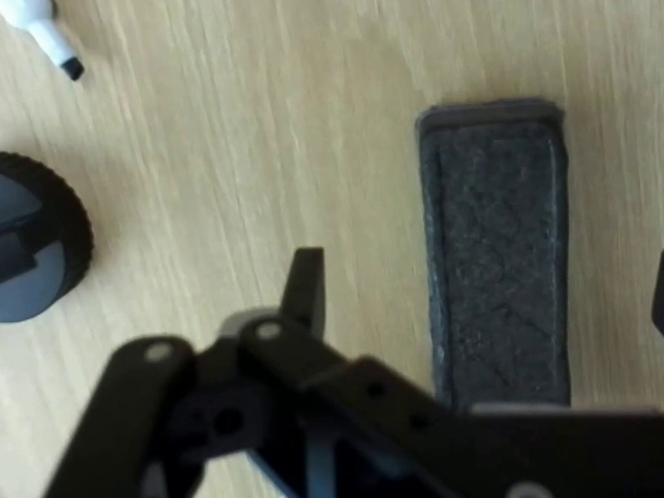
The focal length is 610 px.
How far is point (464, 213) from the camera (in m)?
0.20
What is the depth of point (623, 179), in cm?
22.6
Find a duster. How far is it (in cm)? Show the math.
Pixel: (501, 260)
Endpoints: (427, 259), (567, 250)
Apparent span = √((567 - 427)² + (259 - 250)²) = 140 px
Real span ≈ 4.7 cm
Depth = focal length × real span / apparent span = 610 × 4.7 / 140 = 20.5 cm
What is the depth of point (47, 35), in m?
0.22
